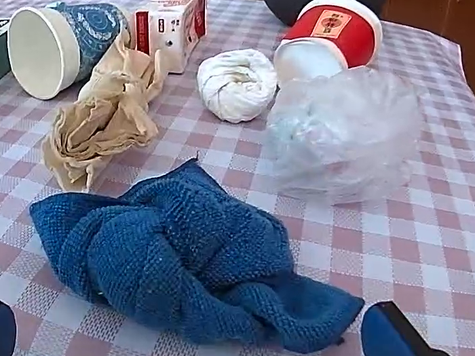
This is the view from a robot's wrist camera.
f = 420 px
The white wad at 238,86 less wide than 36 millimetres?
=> No
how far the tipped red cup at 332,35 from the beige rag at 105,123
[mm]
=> About 164 millimetres
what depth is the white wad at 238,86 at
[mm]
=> About 254 millimetres
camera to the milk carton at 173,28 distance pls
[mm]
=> About 297 millimetres
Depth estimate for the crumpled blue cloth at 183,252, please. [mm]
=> About 129 millimetres
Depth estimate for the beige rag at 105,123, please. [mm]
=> About 201 millimetres
